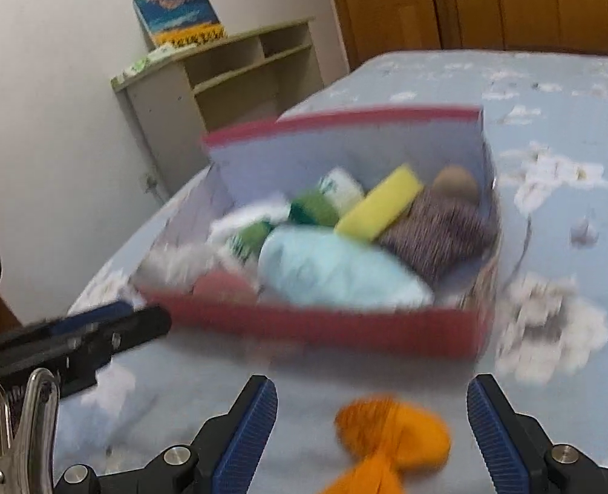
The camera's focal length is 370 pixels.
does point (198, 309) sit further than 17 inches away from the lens No
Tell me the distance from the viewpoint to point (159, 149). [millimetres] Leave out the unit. 1512
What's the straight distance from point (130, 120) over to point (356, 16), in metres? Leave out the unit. 2.484
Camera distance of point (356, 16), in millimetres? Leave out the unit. 2957
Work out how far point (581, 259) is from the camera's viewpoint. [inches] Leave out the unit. 8.1
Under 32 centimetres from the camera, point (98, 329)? Yes
